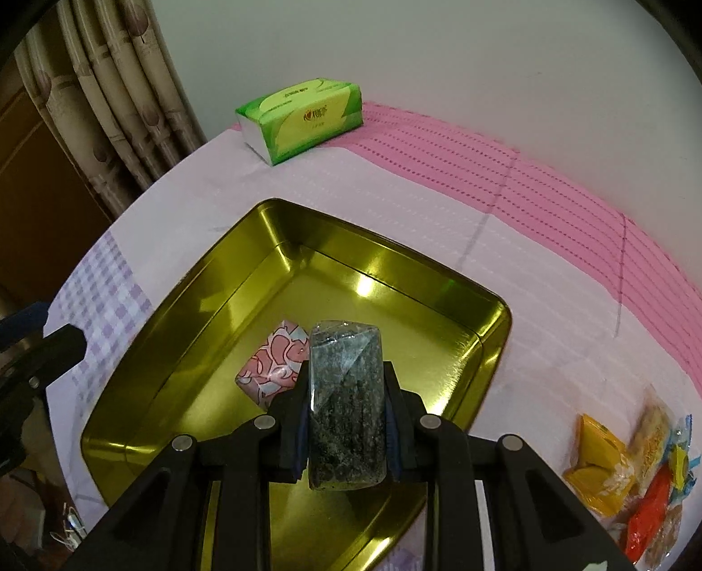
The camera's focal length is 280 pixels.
the point at (544, 240) depth value ... 23.2 centimeters.
the point at (424, 202) depth estimate ... 26.5 centimeters.
measured distance the point at (296, 442) to the point at (174, 502) ... 4.3 centimeters.
the point at (296, 442) z-depth ... 7.5 centimeters.
